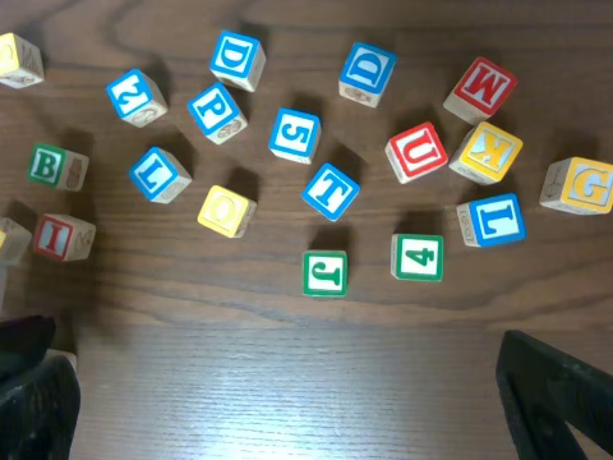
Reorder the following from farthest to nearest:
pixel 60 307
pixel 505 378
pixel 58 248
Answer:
pixel 60 307, pixel 58 248, pixel 505 378

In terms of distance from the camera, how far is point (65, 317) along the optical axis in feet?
1.097

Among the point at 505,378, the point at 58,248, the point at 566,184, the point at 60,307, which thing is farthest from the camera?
the point at 60,307

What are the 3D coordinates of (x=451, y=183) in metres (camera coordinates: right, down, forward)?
(0.105, -0.034, 0.312)

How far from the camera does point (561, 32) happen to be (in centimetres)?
30.7

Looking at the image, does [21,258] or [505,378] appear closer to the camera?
[505,378]

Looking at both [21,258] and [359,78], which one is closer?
[359,78]

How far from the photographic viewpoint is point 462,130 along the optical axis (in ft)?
1.021

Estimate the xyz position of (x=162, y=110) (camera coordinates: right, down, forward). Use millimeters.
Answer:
(-114, -95, 320)

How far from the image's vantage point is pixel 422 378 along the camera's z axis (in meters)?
0.312

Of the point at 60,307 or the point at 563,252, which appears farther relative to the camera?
the point at 60,307

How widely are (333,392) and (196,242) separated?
15.8 cm

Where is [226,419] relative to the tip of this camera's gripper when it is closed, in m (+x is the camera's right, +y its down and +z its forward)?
(-0.055, 0.115, 0.228)

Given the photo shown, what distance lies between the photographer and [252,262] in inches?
12.68

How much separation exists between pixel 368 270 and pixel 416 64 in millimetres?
157

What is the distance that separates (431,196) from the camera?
312 mm

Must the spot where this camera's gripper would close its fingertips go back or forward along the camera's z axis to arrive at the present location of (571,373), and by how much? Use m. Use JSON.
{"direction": "back", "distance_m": 0.019}

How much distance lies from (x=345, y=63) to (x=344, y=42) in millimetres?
16

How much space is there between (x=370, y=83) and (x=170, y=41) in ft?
0.556

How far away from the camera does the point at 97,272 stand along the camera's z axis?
332 millimetres

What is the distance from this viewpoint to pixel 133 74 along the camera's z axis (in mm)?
299

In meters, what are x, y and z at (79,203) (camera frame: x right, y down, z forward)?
(-0.191, -0.022, 0.334)

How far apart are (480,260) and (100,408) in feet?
1.063

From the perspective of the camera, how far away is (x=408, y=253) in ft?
0.931

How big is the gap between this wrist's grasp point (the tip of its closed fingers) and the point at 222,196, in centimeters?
21.4

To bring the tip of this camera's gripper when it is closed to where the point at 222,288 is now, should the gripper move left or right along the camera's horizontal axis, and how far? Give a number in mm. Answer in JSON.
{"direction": "left", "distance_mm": 58}

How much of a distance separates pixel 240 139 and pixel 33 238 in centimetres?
19.9
